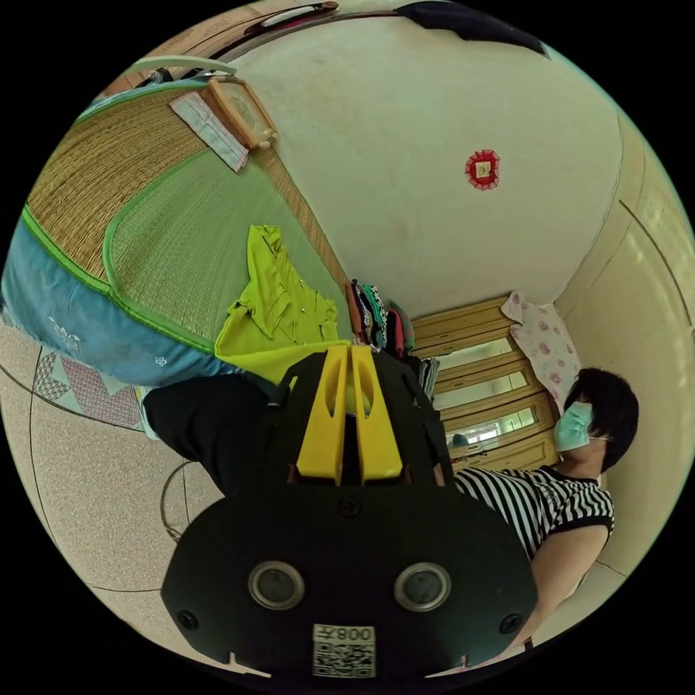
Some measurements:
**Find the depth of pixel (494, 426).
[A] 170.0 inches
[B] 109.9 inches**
B

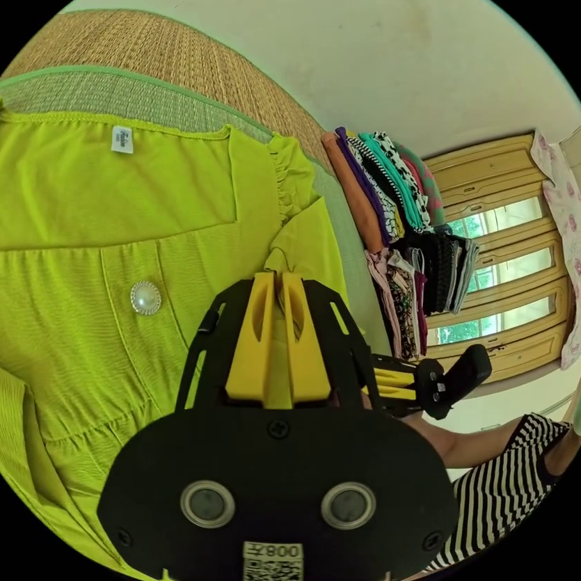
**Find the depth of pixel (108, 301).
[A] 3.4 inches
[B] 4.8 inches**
B

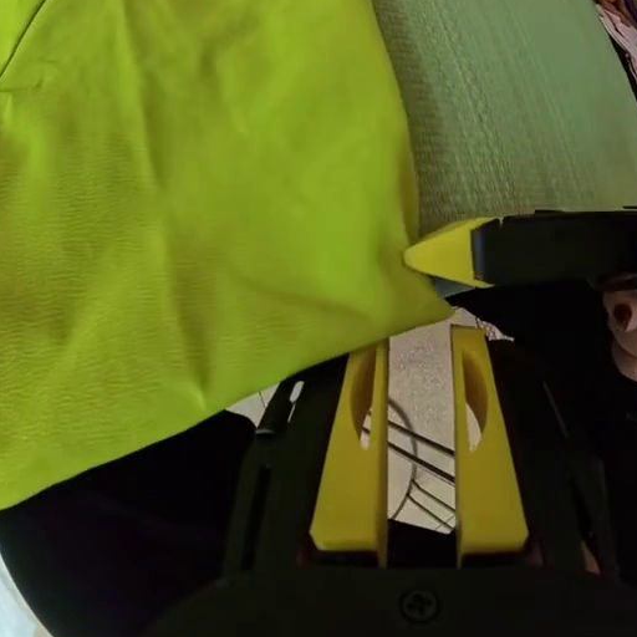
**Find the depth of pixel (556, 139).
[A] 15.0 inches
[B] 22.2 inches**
B

